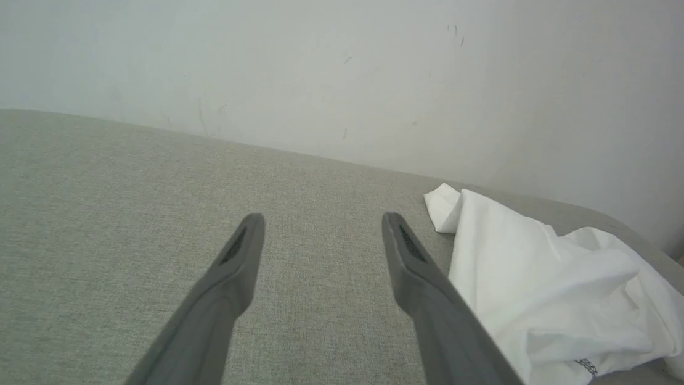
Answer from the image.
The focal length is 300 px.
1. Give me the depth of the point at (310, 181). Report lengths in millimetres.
348mm
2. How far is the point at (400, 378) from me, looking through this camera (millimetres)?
188mm
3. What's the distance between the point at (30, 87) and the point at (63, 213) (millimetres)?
444mm
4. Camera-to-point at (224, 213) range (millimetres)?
261mm
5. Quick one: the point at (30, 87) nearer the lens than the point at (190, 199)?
no
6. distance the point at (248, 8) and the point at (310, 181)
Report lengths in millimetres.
297mm
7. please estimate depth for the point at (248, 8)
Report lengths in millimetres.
436mm
